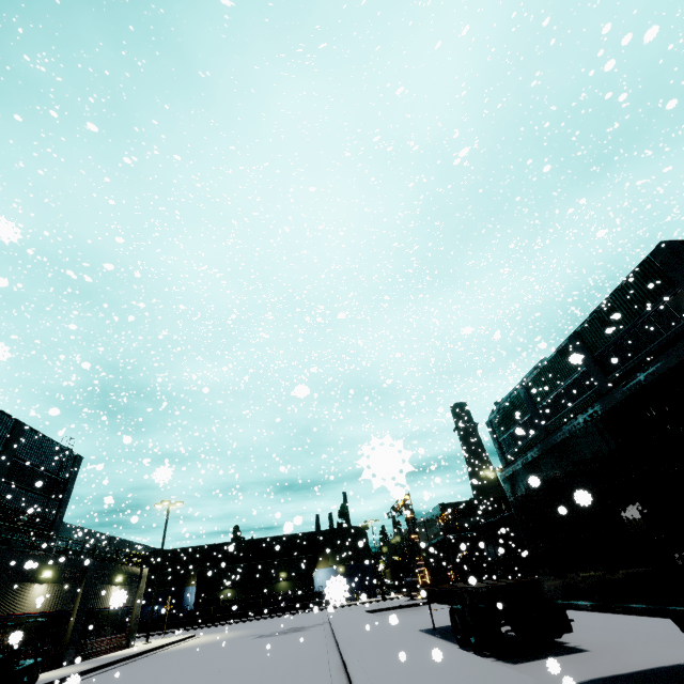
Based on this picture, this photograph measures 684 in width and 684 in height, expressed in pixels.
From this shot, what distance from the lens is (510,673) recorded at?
6.02m

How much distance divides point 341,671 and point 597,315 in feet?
82.2

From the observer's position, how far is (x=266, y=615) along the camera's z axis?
4612cm

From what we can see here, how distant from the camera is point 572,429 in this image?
618 cm

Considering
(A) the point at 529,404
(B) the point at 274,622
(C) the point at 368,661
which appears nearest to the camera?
(C) the point at 368,661

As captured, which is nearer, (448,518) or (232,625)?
(232,625)

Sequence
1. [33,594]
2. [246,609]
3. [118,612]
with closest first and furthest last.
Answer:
[33,594] < [118,612] < [246,609]

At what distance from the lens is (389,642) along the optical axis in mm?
11016

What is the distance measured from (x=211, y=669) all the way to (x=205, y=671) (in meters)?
0.36

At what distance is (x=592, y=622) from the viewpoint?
37.7 feet

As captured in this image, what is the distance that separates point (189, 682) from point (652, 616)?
43.2 feet

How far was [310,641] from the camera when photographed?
16.4 m

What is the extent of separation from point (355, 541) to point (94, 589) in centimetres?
4789

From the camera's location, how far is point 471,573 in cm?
5022

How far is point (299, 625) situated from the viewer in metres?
26.2

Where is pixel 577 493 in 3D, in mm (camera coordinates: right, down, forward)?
(1958, 1257, 2842)

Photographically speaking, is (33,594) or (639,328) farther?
(639,328)

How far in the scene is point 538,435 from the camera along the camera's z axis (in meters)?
30.4

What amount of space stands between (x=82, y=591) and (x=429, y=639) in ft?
70.2

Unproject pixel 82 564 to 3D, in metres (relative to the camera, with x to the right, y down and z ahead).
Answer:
(-15.82, 13.60, 20.88)

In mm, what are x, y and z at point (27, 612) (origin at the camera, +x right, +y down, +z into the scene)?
(-15372, 13232, 16703)

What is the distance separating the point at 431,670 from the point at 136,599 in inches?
1161
